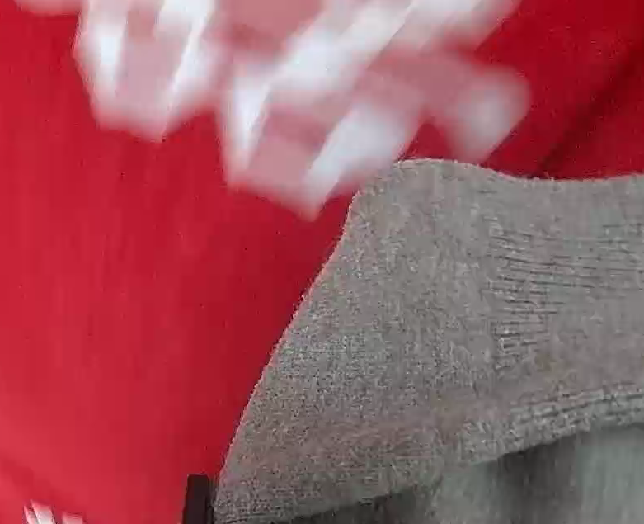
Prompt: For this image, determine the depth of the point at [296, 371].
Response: About 111 millimeters.

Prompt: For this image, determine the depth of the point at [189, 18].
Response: About 171 millimeters.

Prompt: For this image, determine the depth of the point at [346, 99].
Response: About 189 millimeters.

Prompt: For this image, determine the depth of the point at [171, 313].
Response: About 256 millimeters.

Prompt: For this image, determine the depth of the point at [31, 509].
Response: About 492 millimeters.

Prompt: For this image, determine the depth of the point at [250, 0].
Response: About 168 millimeters.

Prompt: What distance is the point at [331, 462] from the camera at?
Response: About 92 millimeters.

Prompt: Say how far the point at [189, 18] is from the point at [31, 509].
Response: About 587 millimeters.

